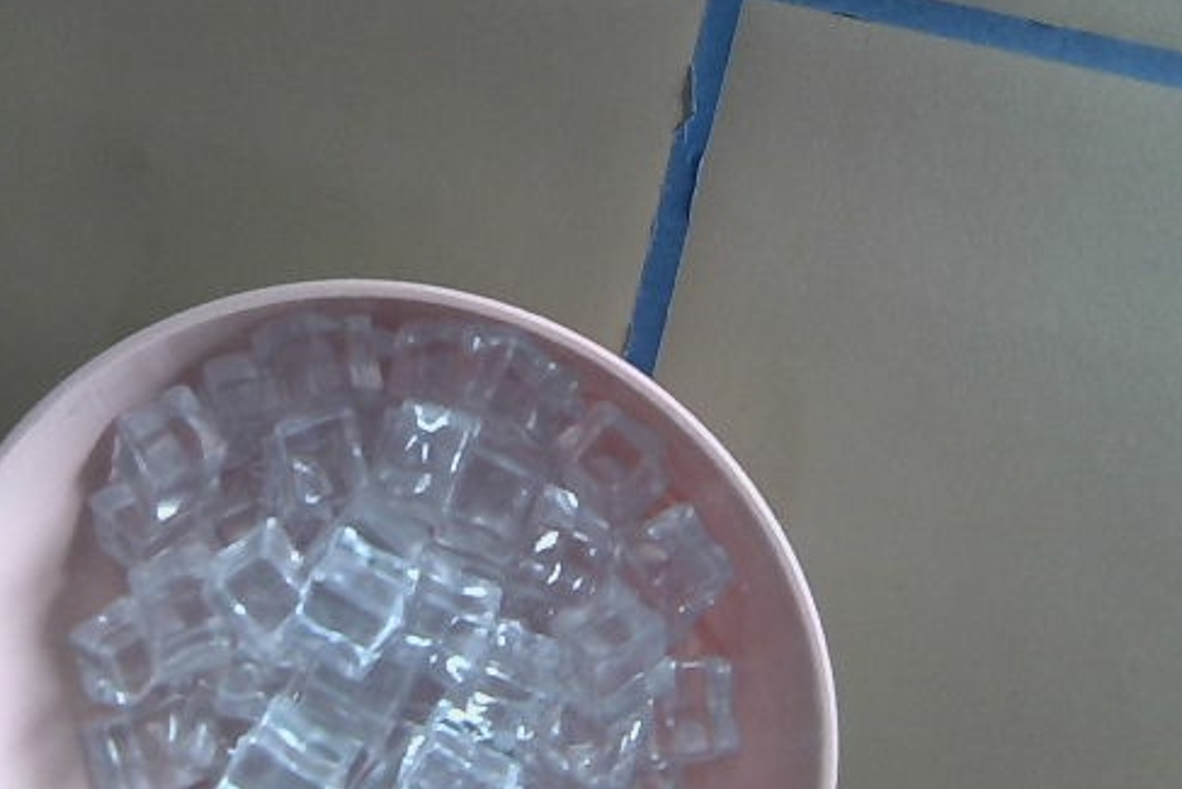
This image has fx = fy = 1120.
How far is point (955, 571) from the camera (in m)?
0.332
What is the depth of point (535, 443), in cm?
27.8
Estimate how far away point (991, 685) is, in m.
0.334
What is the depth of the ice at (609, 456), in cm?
29.0
